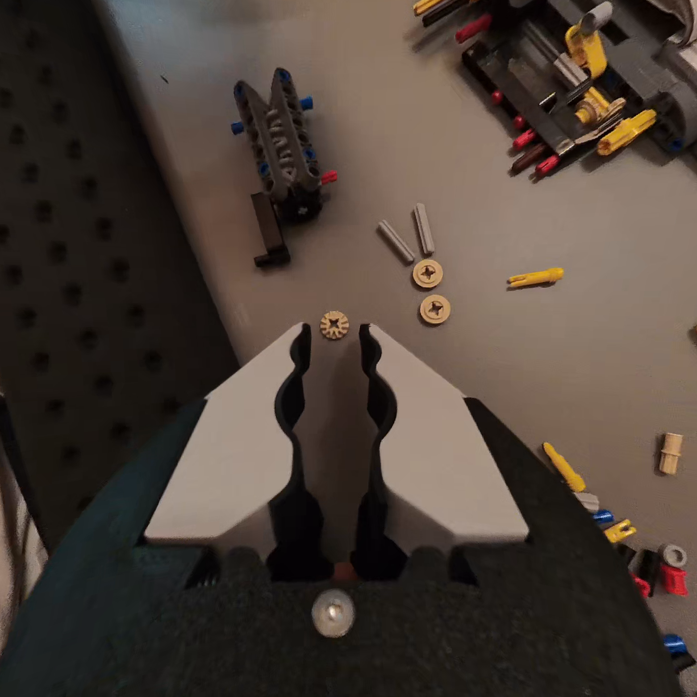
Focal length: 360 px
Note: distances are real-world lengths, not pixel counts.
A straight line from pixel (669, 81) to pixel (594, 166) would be 4.3 cm long.
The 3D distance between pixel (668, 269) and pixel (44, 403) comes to 26.8 cm.
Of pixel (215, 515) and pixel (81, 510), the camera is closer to pixel (215, 515).
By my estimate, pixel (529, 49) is 17.7 cm from the camera.
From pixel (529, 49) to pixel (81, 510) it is 28.3 cm.
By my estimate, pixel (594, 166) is 16.7 cm from the camera.
